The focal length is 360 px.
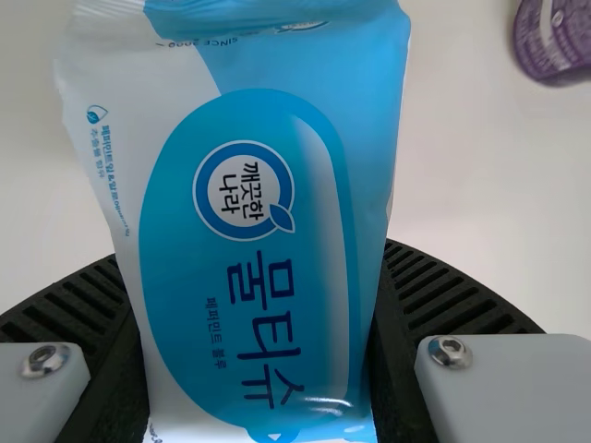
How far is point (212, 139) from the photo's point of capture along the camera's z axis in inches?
2.65

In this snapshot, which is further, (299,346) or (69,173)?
(69,173)

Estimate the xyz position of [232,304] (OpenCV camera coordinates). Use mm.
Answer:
(-13, 17, 75)

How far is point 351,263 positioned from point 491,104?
177 millimetres

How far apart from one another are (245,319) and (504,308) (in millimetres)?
55

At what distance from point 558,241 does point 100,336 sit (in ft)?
0.815

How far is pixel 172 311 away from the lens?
74mm

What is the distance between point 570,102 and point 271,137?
0.727 feet

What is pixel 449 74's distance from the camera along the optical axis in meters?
0.196

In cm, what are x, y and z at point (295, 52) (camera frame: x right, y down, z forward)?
(0.0, -3.0, 6.5)

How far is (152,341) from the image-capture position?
0.076 meters

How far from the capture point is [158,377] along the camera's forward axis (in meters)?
0.079

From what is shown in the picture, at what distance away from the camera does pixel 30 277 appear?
18.3 cm

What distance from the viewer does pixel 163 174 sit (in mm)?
69

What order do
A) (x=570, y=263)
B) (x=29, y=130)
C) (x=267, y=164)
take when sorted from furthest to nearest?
(x=570, y=263)
(x=29, y=130)
(x=267, y=164)

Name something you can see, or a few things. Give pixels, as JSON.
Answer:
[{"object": "wet wipes pack", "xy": [249, 204]}]

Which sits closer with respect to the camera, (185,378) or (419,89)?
(185,378)

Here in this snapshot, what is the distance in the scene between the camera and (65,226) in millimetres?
182
